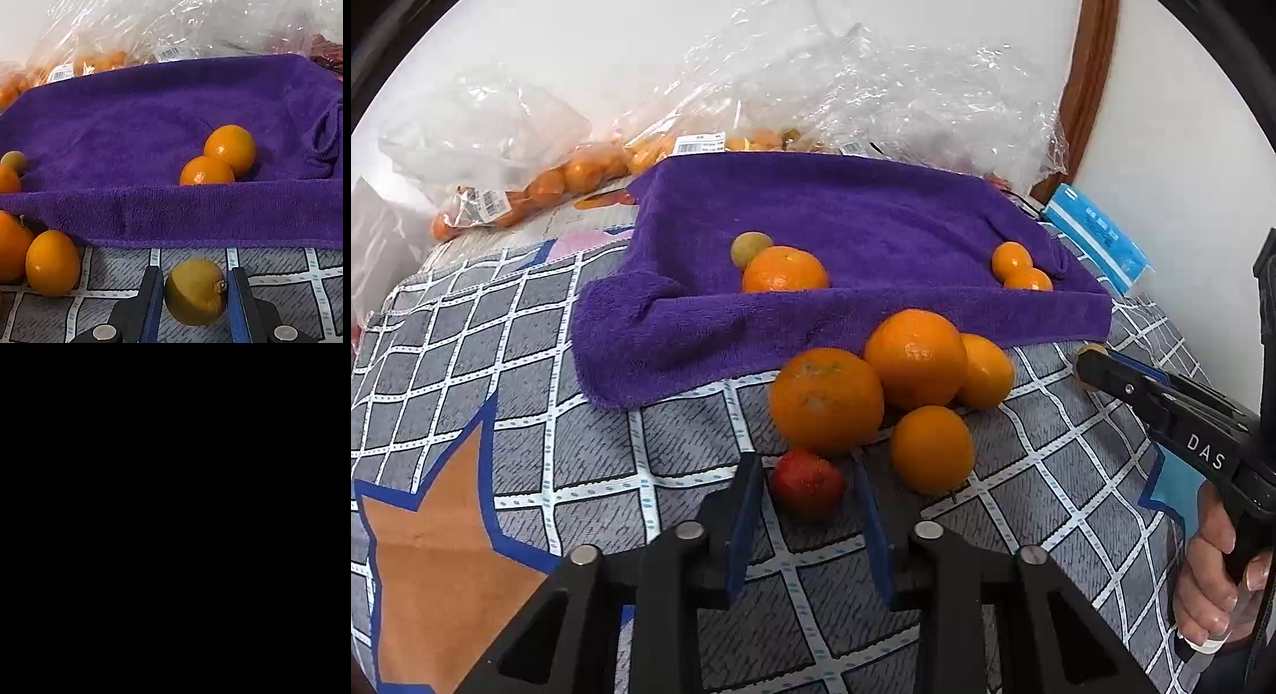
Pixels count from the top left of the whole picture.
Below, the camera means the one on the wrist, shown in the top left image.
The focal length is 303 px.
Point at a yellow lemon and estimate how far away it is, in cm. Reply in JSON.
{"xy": [196, 292], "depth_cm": 11.2}
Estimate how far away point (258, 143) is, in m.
0.221
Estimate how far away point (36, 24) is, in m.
0.394
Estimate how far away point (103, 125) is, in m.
0.279
